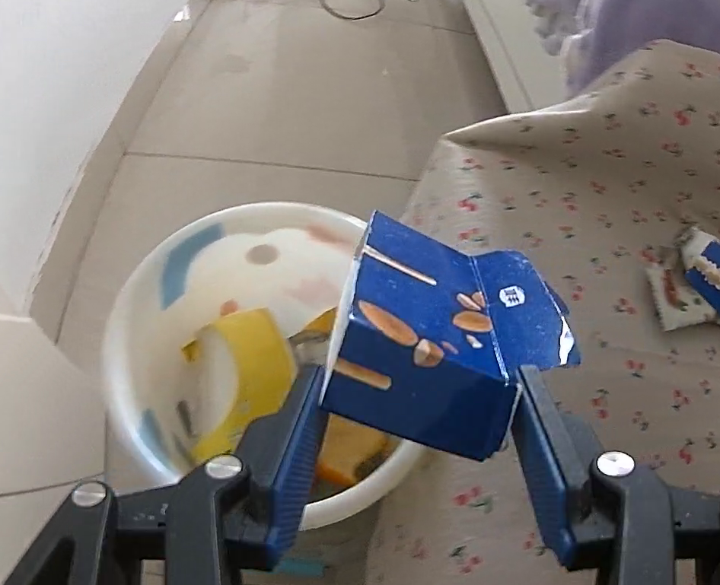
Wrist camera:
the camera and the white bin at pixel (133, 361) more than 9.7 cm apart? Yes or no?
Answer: yes
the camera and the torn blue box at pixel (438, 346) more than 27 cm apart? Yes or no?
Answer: no
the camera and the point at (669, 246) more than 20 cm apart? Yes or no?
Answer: yes
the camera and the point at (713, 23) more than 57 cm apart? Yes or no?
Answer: no
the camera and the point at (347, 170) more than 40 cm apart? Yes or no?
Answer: yes
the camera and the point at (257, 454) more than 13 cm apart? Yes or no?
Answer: no
